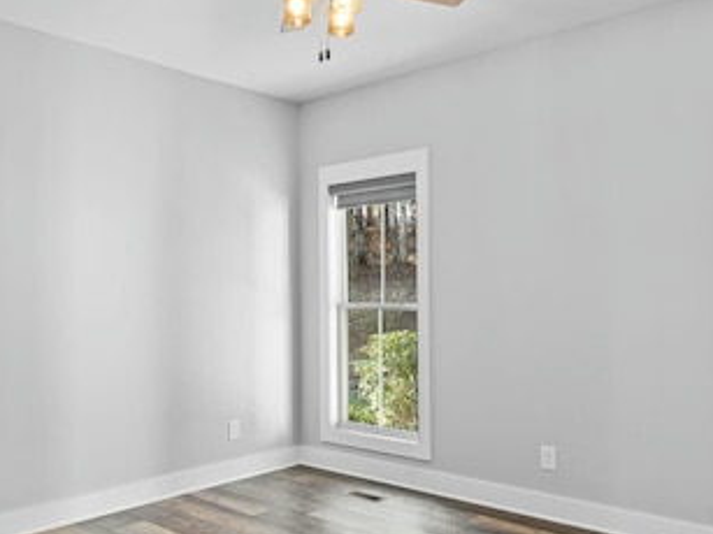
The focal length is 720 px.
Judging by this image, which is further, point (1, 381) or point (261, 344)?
point (261, 344)

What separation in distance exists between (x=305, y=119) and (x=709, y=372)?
3097 mm

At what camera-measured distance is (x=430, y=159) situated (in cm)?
447

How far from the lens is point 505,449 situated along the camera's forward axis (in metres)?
4.07

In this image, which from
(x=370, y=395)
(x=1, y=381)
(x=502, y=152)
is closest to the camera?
(x=1, y=381)

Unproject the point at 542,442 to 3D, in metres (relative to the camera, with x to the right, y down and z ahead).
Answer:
(1.00, 0.95, 3.92)

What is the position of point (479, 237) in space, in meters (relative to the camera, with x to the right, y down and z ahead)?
(0.70, -0.16, 4.24)

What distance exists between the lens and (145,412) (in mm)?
4141

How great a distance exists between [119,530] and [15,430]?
743mm

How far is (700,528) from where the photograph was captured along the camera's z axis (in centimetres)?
337

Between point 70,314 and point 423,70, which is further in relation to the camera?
point 423,70

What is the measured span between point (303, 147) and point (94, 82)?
1.64 m

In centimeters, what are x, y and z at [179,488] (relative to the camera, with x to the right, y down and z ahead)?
(-108, 135, 427)

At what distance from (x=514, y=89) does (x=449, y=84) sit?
43 centimetres

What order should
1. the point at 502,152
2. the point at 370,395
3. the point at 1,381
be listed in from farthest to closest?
the point at 370,395
the point at 502,152
the point at 1,381

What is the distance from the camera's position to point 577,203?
12.7 ft

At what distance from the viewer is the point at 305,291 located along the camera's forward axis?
516cm

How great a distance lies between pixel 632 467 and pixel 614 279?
935 mm

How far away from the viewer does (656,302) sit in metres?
3.58

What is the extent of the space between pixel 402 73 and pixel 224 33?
1234 mm

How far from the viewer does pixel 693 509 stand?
3405 mm

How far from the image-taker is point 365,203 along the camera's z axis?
4.92 meters

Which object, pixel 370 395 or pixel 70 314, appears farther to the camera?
pixel 370 395
